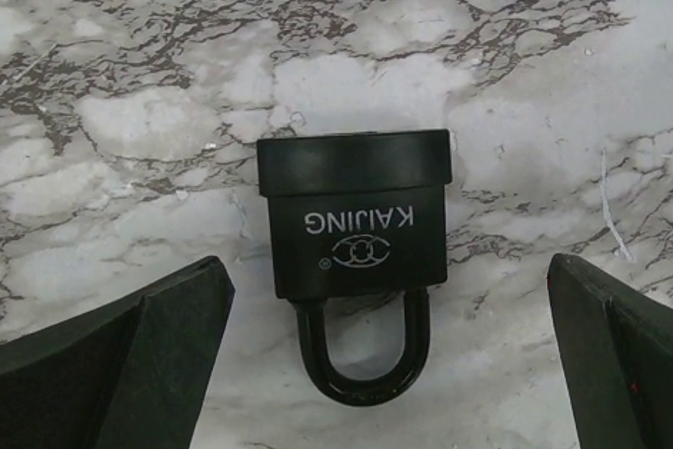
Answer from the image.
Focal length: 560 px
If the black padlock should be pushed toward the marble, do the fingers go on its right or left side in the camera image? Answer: left
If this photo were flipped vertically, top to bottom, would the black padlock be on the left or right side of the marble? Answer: left
